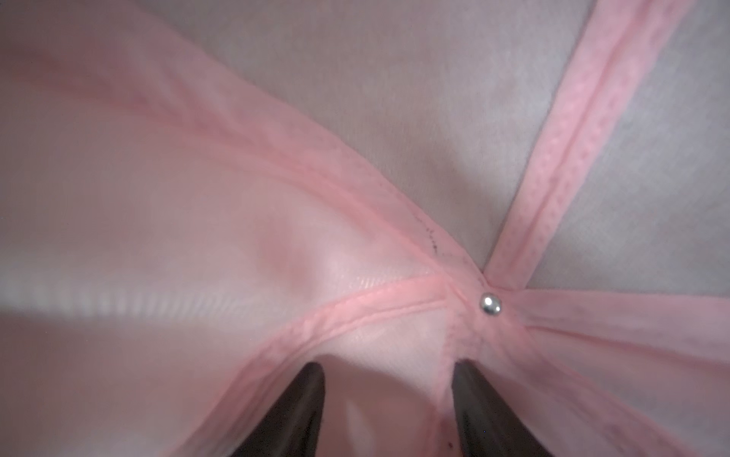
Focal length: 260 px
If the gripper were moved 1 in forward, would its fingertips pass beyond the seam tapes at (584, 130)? Yes.
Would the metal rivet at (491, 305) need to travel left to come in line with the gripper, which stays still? Yes.
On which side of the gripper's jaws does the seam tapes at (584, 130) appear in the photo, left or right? right
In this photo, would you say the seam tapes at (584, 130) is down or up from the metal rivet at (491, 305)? up
